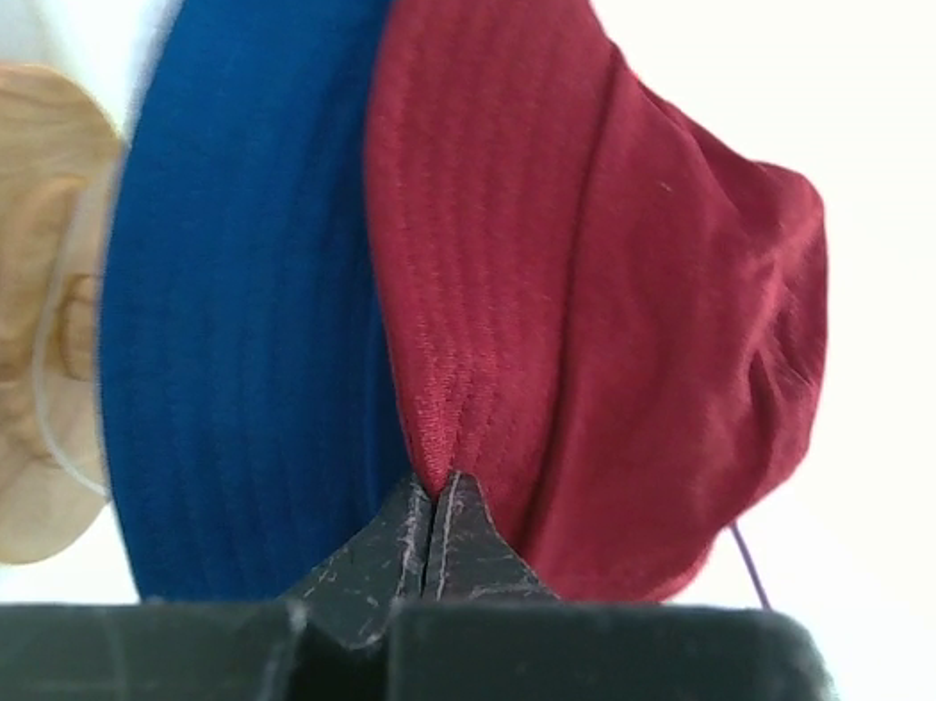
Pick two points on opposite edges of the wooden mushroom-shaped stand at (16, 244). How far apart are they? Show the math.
Actual size ≈ 13.9 cm
Edge pixels: (16, 65), (16, 562)
Size in pixels = 562 - 65 = 497 px
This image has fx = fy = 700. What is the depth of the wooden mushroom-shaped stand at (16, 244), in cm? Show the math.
Depth = focal length · actual size / size in pixels = 700 · 13.9 / 497 = 19.6 cm
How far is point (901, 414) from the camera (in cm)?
83.6
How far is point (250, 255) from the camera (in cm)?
13.6
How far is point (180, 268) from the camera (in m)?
0.134
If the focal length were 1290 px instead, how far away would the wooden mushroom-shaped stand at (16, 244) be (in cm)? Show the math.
Depth = focal length · actual size / size in pixels = 1290 · 13.9 / 497 = 36.1 cm
